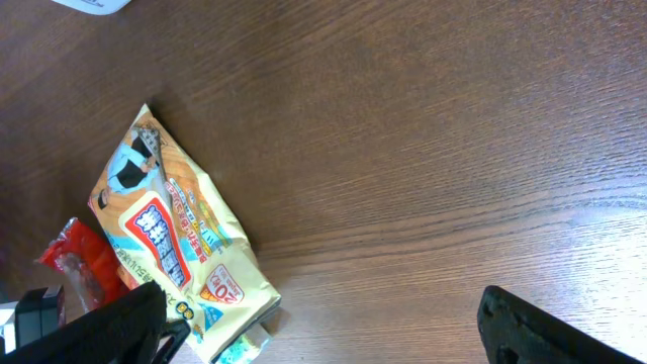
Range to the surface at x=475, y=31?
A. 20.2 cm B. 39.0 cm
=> A
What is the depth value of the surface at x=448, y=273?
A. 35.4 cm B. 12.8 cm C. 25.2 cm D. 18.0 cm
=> C
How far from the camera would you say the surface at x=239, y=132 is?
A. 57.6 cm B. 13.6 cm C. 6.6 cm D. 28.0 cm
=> D
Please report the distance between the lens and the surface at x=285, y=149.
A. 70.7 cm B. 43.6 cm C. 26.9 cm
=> C
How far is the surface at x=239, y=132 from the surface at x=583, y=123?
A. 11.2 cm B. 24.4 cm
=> B
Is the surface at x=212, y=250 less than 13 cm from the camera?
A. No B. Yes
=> A
